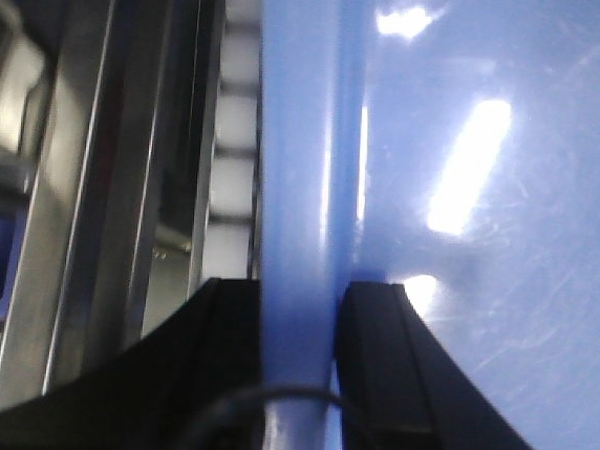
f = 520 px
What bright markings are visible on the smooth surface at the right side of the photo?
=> White glare from reflected light
Quick one: depth of pixel [594, 317]? Tell me briefly.
=> Around 159 mm.
Say the depth of the spot at [498, 239]. Tell me briefly.
=> Maybe 141 mm.
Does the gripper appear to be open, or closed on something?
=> Closed on a blue edge
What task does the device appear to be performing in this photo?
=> Gripping the edge of an object
